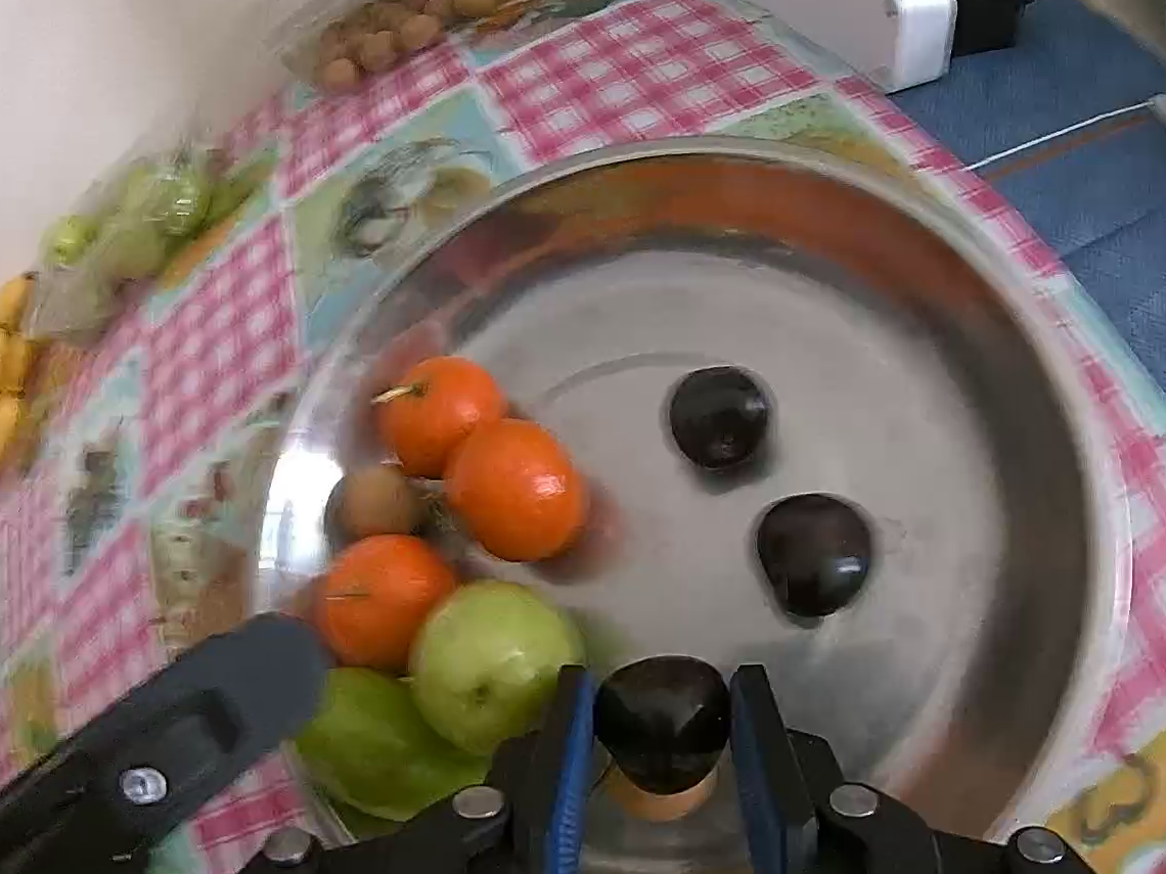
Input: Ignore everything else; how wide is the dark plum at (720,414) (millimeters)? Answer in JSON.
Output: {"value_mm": 26}
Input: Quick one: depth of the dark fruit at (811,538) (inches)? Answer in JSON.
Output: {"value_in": 5.4}
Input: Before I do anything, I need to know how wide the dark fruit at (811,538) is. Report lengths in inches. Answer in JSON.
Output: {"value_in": 1.0}
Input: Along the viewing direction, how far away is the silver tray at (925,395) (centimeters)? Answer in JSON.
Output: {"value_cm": 15.8}
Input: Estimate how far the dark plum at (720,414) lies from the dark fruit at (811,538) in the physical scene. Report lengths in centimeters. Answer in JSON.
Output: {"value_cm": 3.9}
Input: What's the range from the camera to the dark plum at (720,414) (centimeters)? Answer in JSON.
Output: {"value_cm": 15.3}
